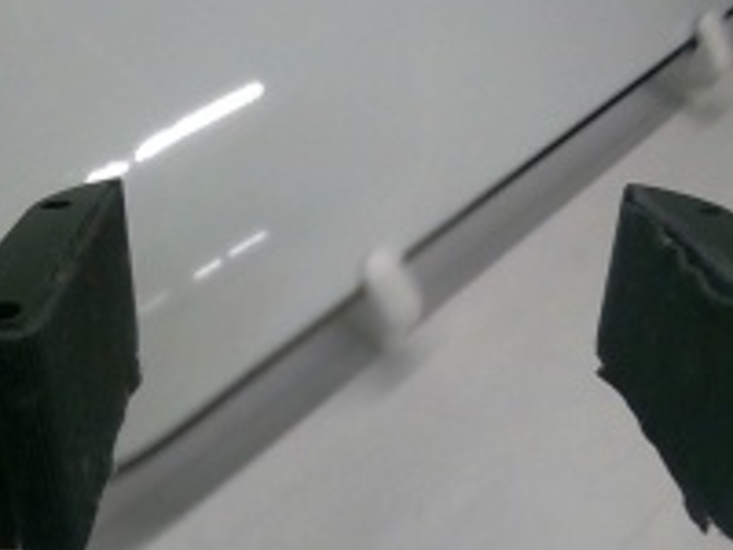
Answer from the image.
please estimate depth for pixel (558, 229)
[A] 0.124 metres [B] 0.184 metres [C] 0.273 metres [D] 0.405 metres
[C] 0.273 metres
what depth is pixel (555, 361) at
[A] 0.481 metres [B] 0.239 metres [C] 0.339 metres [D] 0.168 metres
[B] 0.239 metres
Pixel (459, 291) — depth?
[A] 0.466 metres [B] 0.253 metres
[B] 0.253 metres
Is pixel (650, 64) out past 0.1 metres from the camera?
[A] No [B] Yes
[B] Yes
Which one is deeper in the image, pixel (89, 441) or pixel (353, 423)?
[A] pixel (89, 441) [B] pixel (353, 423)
[B] pixel (353, 423)
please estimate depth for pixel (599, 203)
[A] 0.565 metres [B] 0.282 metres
[B] 0.282 metres
